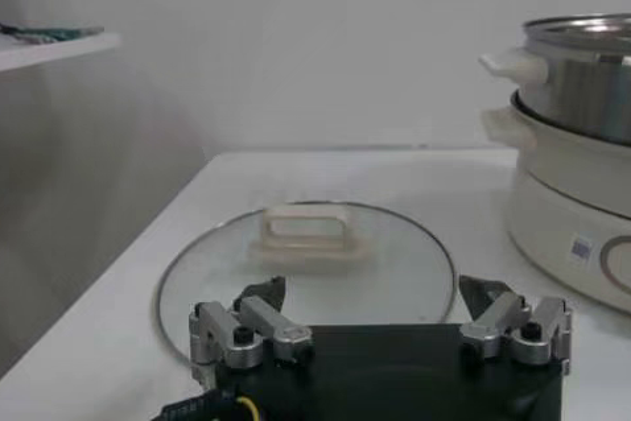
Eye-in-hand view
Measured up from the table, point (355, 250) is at 0.03 m.
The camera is 0.26 m above the table.
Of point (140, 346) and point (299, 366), point (140, 346) is lower.
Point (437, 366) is 0.16 m above the table.
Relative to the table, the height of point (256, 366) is 0.16 m.
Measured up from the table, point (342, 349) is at 0.16 m.
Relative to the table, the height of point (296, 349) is 0.16 m.
